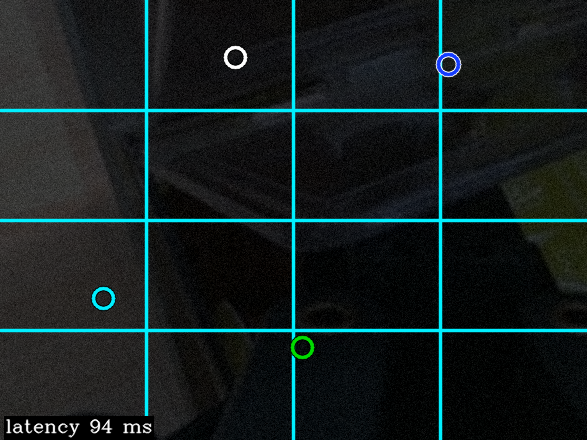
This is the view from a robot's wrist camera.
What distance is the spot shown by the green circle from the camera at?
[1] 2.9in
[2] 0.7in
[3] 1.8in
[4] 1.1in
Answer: 1
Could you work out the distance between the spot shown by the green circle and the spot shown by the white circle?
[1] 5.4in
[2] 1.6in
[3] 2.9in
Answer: 3
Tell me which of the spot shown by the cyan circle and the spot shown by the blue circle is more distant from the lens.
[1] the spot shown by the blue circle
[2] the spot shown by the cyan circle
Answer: 2
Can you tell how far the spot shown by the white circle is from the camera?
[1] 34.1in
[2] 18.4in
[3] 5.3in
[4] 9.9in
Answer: 3
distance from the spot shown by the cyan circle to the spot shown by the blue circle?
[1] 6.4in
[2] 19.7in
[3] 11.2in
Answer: 1
